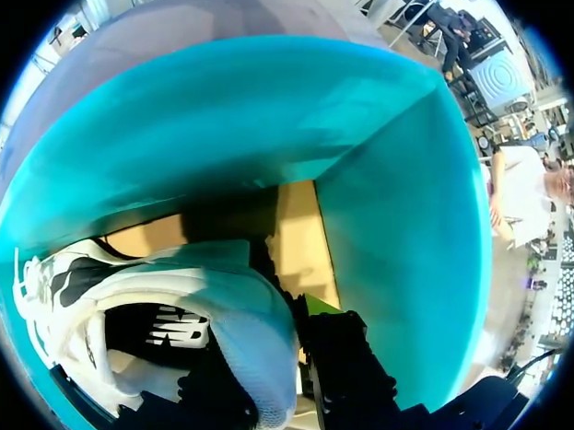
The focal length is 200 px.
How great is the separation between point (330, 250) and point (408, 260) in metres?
0.089

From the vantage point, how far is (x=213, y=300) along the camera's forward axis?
67 millimetres

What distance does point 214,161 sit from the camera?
7.7 cm

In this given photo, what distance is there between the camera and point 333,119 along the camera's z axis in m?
0.062

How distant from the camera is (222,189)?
0.402 ft

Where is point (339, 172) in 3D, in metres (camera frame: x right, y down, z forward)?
(0.034, -0.028, 0.122)

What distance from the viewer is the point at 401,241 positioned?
3.08 inches

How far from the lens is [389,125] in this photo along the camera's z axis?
0.220 feet

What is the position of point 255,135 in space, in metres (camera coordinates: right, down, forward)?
(-0.011, -0.028, 0.065)

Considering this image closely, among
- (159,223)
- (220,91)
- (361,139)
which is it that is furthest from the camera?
(159,223)

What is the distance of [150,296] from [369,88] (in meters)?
0.113

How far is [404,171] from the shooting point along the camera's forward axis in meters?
0.068

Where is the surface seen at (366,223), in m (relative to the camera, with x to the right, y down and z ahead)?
(0.045, 0.005, 0.105)

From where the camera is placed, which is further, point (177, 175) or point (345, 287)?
point (345, 287)

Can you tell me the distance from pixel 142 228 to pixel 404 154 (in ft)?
0.625

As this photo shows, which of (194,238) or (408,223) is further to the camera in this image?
(194,238)

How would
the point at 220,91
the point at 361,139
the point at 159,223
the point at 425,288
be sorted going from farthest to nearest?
the point at 159,223 > the point at 361,139 > the point at 425,288 > the point at 220,91

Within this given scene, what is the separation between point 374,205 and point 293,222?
0.079m

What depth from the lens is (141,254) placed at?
134 millimetres

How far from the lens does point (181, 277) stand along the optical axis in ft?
0.238

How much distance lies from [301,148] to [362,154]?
33 mm
